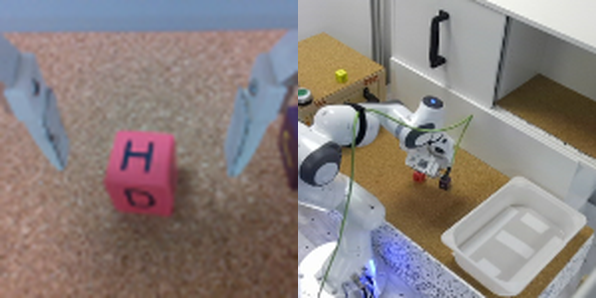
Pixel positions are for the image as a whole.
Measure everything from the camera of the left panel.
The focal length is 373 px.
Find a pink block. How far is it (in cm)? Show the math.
Location: (143, 175)
Edges: (107, 173), (175, 173)
Size in the image = 175 - 107 = 68 px
Actual size ~ 3.7 cm
Depth = focal length * actual size / size in the image = 373 * 3.7 / 68 = 20.3 cm
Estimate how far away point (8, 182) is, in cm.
25.6
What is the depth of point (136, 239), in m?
0.22
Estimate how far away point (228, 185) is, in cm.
23.6
